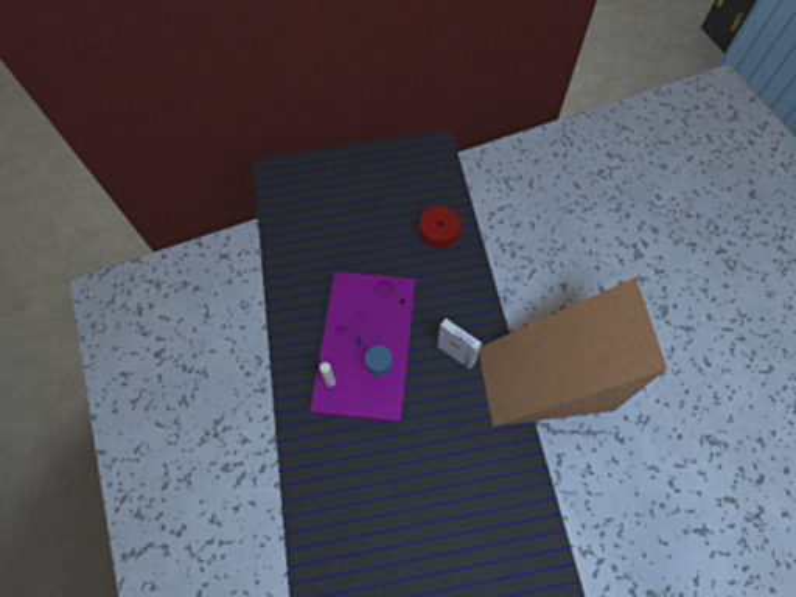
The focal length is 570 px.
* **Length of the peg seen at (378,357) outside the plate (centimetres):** 2
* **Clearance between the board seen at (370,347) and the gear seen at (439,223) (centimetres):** 5
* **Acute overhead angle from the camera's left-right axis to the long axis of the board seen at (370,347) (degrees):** 84
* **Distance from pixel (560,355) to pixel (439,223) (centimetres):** 22
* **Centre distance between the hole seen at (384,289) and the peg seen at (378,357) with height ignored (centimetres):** 9
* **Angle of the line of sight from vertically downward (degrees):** 26
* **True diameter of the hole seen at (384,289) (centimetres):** 2
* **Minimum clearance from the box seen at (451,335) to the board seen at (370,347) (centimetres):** 3
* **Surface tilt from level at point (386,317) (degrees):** 0
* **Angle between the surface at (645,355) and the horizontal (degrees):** 47
